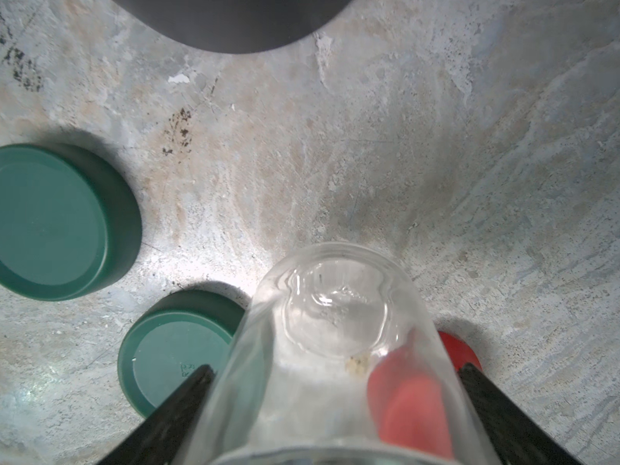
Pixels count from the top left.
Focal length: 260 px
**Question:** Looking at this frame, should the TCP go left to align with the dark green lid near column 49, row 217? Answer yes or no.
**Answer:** Yes.

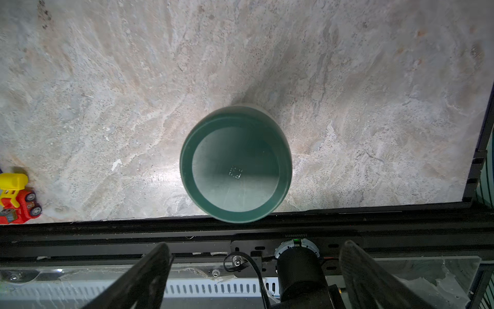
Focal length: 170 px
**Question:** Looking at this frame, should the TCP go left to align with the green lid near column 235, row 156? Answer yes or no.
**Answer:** Yes.

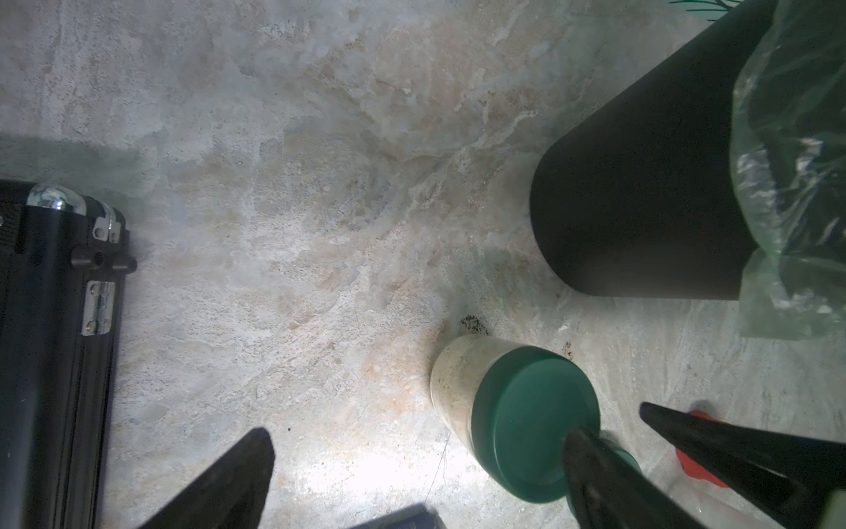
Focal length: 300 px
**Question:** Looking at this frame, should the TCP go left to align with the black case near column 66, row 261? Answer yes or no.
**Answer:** Yes.

